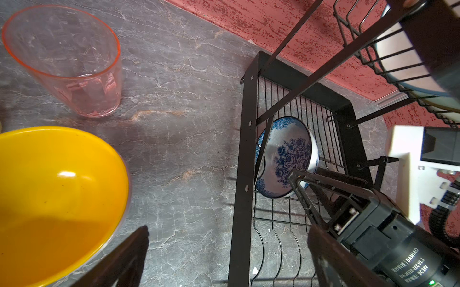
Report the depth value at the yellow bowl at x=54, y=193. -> Looks like 0.155 meters.
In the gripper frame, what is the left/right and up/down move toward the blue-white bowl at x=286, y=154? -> Go 0.097 meters to the right and 0.045 meters down.
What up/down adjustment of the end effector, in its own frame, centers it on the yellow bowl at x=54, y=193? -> The TCP, moving up or down in the end effector's frame to center on the yellow bowl at x=54, y=193, needs to go 0.023 meters down.
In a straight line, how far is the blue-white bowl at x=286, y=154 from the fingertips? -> I estimate 0.195 meters.
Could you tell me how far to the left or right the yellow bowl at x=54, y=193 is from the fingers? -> 0.166 meters to the left, approximately.
